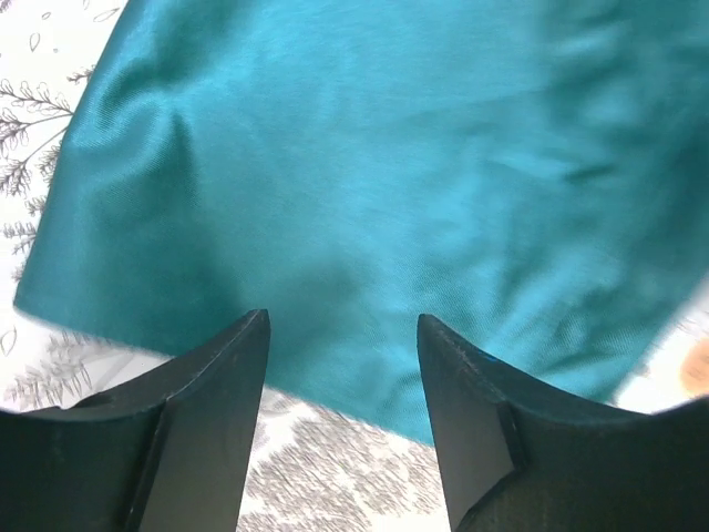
Of the two, point (355, 284) and point (628, 377), which is closest to the camera? point (355, 284)
Looking at this photo, what's the depth of point (370, 376), in inches? A rough figure will do. Spell it out. eight inches
how far point (330, 339) from point (677, 119)
Report lengths in inches. A rough figure will do. Spell it out. seven inches
For this image, determine the depth of point (387, 309). Report lengths in inches. A rough figure will do. Spell it out. seven inches
